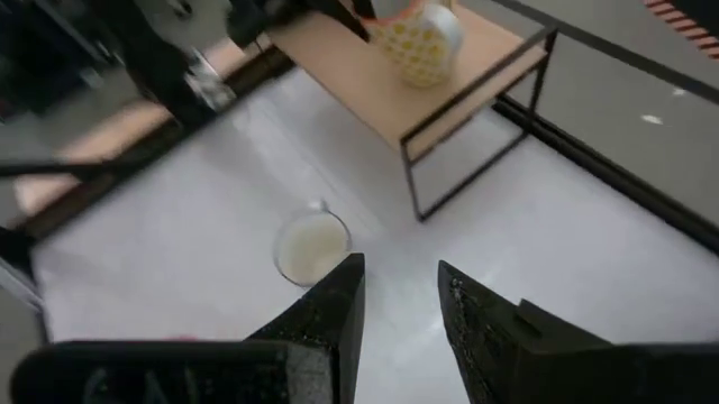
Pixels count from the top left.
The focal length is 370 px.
Looking down the gripper's axis, the fingertips are behind the yellow spotted mug by 25.9 cm.
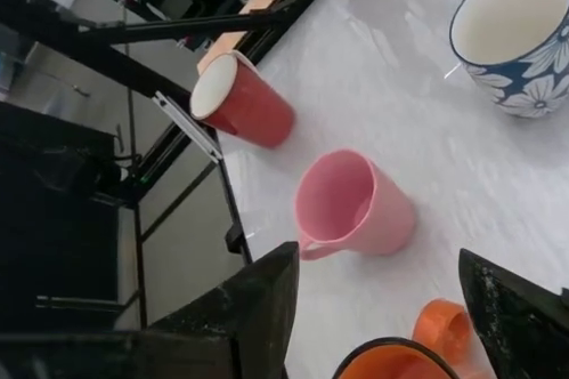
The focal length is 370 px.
Looking down the gripper's axis, the fingertips are behind the white floral mug near <512, 25> by 19.5 cm.
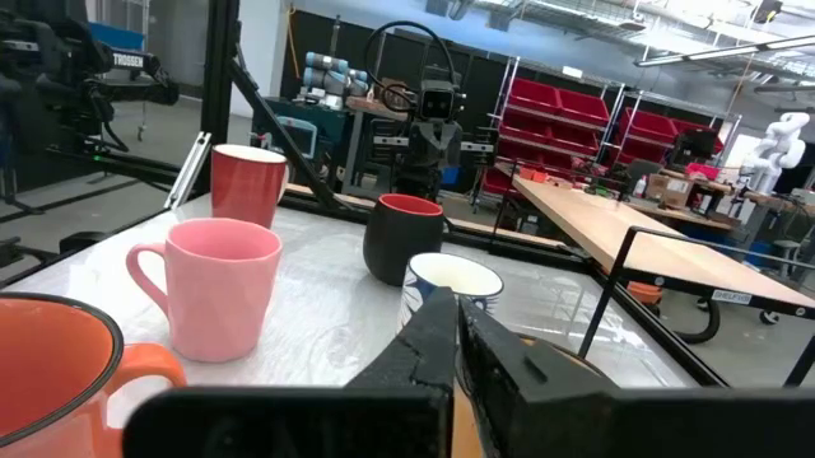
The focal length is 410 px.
Looking down the gripper's axis, the fingertips are behind the pink mug near <222, 332> by 18.1 cm.
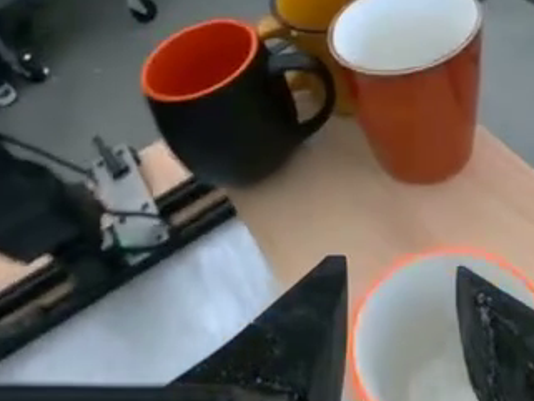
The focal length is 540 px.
Looking down the gripper's axis, the fingertips are behind the orange mug near <403, 37> by 23.6 cm.
